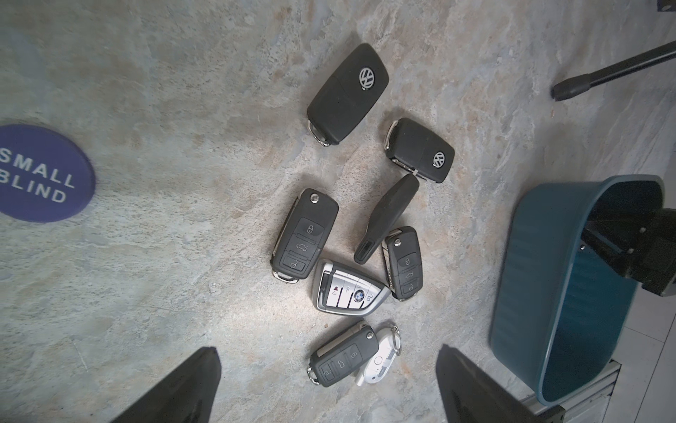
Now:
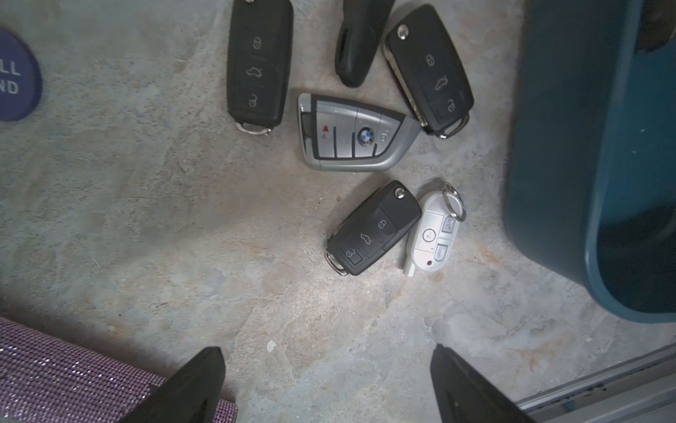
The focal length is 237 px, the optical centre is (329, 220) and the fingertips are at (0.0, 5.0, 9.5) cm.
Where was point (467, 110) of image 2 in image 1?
[418, 291]
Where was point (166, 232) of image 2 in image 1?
[174, 340]
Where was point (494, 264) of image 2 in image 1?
[407, 374]
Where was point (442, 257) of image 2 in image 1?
[382, 374]
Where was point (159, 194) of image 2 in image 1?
[180, 307]
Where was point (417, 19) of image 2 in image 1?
[407, 238]
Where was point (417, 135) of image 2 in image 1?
[387, 297]
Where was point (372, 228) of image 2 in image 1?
[347, 357]
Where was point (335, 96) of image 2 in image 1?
[346, 264]
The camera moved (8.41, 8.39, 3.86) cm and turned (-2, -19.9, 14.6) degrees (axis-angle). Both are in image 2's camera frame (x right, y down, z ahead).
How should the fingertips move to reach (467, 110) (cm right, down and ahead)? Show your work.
Same point in image 1: (418, 291)
Lens distortion: small, but non-square pixels can throw off triangulation
Depth by eye ~ 14.2 cm
Right of the camera ~ 8.3 cm
Down from the camera ~ -6.2 cm
Offset = (right, down, depth) - fingertips = (8.3, -6.2, 14.2) - (0.0, 5.0, 9.5) = (8.3, -11.2, 4.7) cm
Between the fingers? no
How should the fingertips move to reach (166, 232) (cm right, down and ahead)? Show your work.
Same point in image 1: (174, 340)
Lens distortion: small
Without the rotation = (174, 340) rotated by (2, 19.9, -14.6) degrees = (302, 337)
Shift in x = 302 - 166 = 136 px
Pixels from centre = 302 - 329 = -27 px
Depth = (focal length * move right - pixels from centre * move ahead) / shift = (237 * 8.41 - (-27) * 3.86) / 136 = (1993.17 - (-104.22)) / 136 = 2097.39 / 136 = 15.4 cm
Right of the camera = (x - centre x) * depth / focal length = (166 - 329) * 15.4 / 237 = -10.6 cm
Down from the camera = (y - centre y) * depth / focal length = (232 - 220) * 15.4 / 237 = 0.8 cm
Offset = (right, down, depth) - fingertips = (-10.6, 0.8, 15.4) - (0.0, 5.0, 9.5) = (-10.6, -4.2, 5.9) cm
Between the fingers? no
